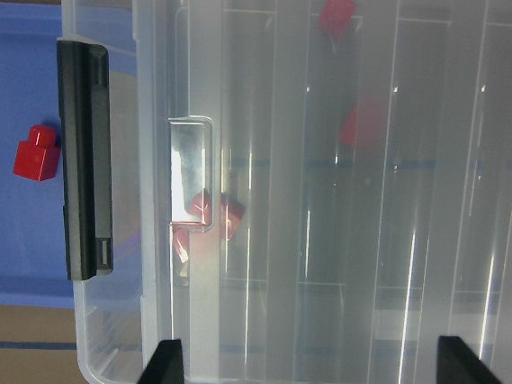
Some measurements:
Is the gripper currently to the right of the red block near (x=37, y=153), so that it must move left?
Yes
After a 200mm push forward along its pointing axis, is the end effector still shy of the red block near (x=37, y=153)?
Yes
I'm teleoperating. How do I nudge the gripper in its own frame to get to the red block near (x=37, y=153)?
276mm left, then 70mm up, then 305mm forward
